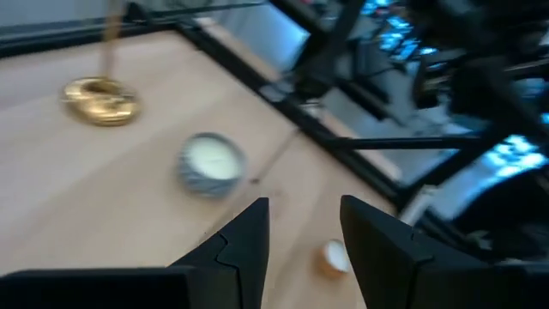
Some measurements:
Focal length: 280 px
If y increases upward from the bottom of the image, is the y of the gold candlestick minus the y of the white candle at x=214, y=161 negative or positive? positive
Relative to the gold candlestick, is a rightward gripper move in the camera view a move away from or toward it? away from
Suppose the frame gets spun around a half turn. Would the gold candlestick then be to the right or left of the white candle? right
Scanning the photo from top to bottom, which of the white candle or the gold candlestick would you reach last? the white candle
